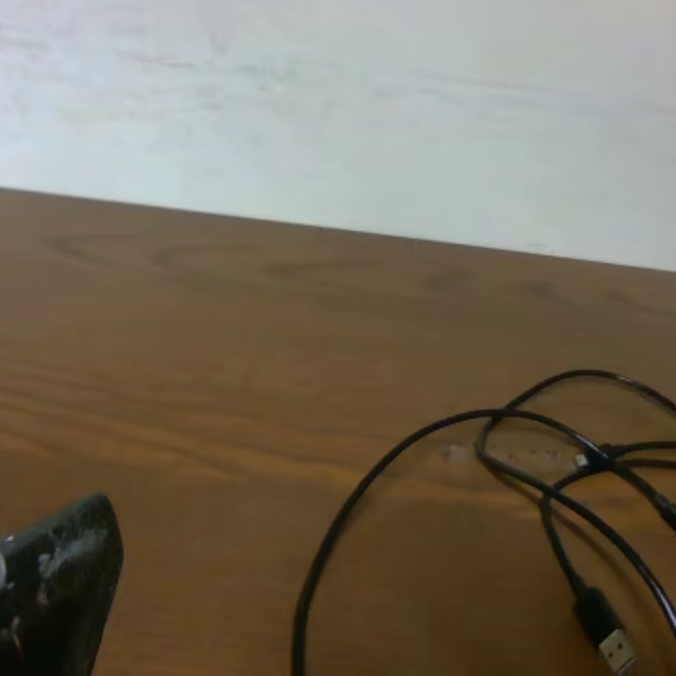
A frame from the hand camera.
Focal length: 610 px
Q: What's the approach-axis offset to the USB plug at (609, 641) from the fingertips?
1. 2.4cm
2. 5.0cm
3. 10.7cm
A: 3. 10.7cm
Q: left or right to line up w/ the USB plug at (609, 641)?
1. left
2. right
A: 2. right
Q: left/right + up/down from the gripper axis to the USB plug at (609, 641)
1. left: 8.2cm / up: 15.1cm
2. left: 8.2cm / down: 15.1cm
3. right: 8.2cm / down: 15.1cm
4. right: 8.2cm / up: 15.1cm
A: 3. right: 8.2cm / down: 15.1cm
